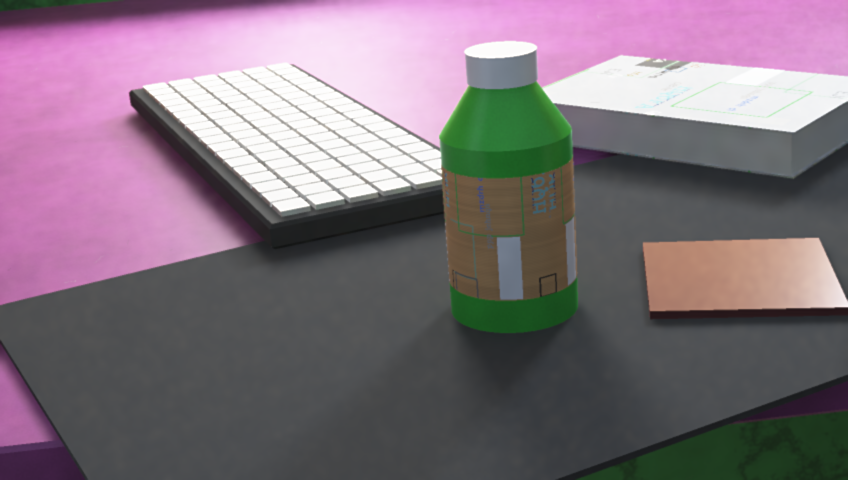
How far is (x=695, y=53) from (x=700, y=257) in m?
0.453

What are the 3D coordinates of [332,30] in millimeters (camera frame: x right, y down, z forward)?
(-84, -193, 1236)

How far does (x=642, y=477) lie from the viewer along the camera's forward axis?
5.781 ft

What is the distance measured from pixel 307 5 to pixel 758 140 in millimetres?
722

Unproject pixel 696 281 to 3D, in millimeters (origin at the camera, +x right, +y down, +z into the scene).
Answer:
(122, 19, 598)

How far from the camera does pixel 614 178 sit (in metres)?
0.757

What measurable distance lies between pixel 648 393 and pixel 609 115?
31.9 cm

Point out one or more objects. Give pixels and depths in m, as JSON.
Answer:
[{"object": "keyboard", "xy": [295, 152], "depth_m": 0.793}]

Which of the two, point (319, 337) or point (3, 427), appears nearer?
point (3, 427)

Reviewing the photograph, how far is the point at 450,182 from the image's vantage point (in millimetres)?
562

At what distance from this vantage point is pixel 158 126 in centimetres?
91.0

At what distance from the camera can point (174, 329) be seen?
600mm

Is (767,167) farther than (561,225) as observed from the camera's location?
Yes

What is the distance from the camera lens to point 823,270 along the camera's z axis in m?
0.599

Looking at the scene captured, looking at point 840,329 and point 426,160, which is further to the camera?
point 426,160

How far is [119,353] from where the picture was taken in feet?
1.903

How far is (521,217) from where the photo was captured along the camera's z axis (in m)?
0.552

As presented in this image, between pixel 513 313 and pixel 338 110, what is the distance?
0.346 meters
